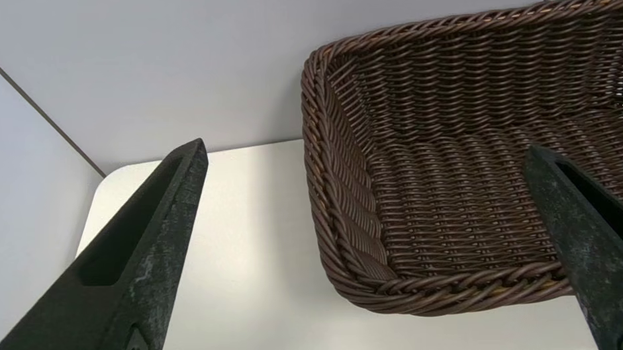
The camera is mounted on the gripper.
> What depth would a depth sensor at the camera report for the point at (453, 335)? Tell me briefly.
Maybe 28.0 cm.
> What depth would a depth sensor at the camera report for the point at (132, 151)? Tell me briefly.
Maybe 41.1 cm.
> What depth would a depth sensor at the camera report for the point at (443, 11)? Tell me briefly.
Maybe 30.0 cm.
> What depth would a depth sensor at the camera report for the point at (299, 53)? Tell me briefly.
Maybe 32.7 cm.
